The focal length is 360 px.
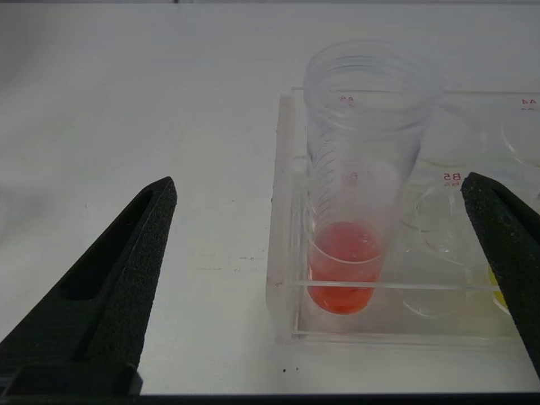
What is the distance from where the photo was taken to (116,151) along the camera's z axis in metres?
0.24

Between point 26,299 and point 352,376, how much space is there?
16.9cm

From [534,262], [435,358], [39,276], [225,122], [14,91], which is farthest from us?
[14,91]

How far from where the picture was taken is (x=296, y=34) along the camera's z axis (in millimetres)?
278

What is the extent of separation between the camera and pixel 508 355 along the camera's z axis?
16.1 cm

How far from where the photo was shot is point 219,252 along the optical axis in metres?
0.20

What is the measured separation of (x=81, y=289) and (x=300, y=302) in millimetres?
119

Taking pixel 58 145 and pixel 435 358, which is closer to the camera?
pixel 435 358

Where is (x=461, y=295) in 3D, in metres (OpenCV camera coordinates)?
(0.095, 0.046, 0.173)

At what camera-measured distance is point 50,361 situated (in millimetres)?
63

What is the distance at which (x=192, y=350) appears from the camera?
17.5 cm

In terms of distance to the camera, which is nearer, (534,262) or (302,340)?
(534,262)

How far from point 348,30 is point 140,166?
0.612 ft

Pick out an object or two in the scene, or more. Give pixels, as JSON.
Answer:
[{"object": "clear rack", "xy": [284, 225]}]

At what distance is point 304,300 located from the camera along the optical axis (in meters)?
0.18

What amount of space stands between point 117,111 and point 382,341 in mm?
219

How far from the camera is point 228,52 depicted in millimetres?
274

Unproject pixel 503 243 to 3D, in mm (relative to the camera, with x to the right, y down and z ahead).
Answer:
(62, 11, 92)
